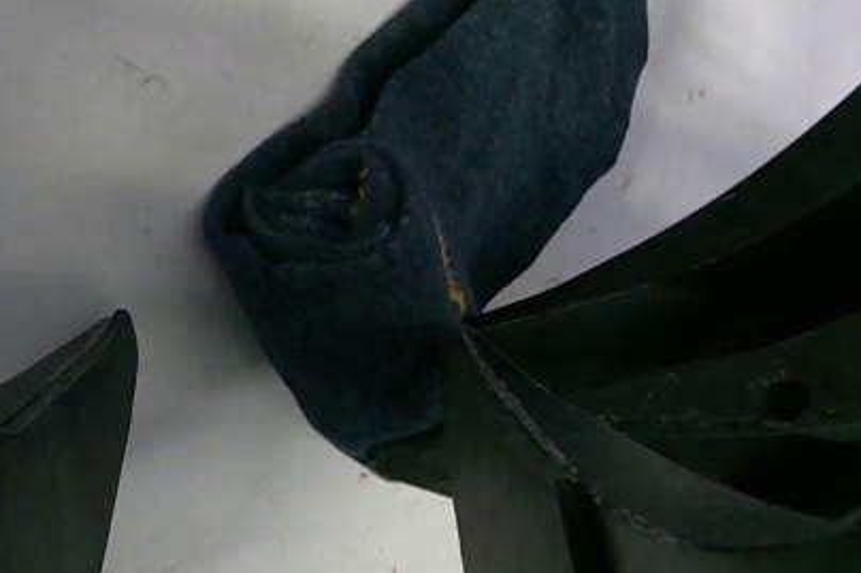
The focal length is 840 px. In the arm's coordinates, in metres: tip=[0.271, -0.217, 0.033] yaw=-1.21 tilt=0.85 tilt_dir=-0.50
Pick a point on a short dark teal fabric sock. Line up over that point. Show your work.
Short dark teal fabric sock: at (374, 224)
Spot straight below the gripper: (253, 320)
Error right in the image ≈ 0.020 m
Error up in the image ≈ 0.017 m
Image right, in the arm's axes = (cos(yaw), sin(yaw)) = (cos(-1.21), sin(-1.21)) = (0.353, -0.936)
Image up, in the arm's axes = (-sin(yaw), cos(yaw)) = (0.936, 0.353)
Move = error right · image right + error up · image up = 0.020 · (0.353, -0.936) + 0.017 · (0.936, 0.353) = (0.023, -0.013) m
Goal = tip + move = (0.271, -0.217) + (0.023, -0.013) = (0.294, -0.230) m
Distance to move = √(0.023² + (-0.013)²) = 0.026 m
Lined up already (within 0.02 m)? 0.026 ≥ 0.02, so no
